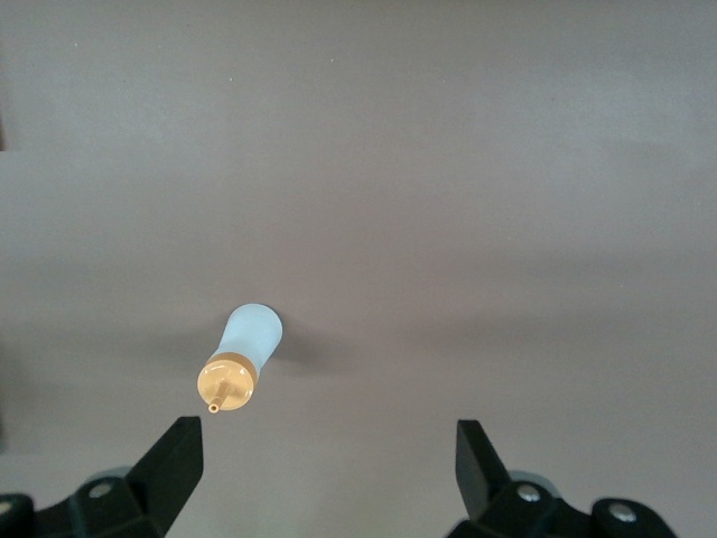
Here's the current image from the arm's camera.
Please tell me the depth of the bottle at (241, 355) as seen from the camera. Measure in cm. No need to be exact. Number only. -> 42
How far from the camera would you say the spot at (541, 232) is, in cm? No need to be exact. Number only. -> 54
Check whether the spot at (315, 49) lies at a greater depth than the spot at (511, 424). Reply YES or NO. -> NO
Which of the spot at (375, 471) and the spot at (350, 56) is at the front, depth-wise? -> spot at (350, 56)
i need the depth for the spot at (132, 349)
Measure in cm. No need to be exact. Number only. -> 57
Depth reading at the spot at (697, 447), in cm? No need to be exact. Number only. -> 62
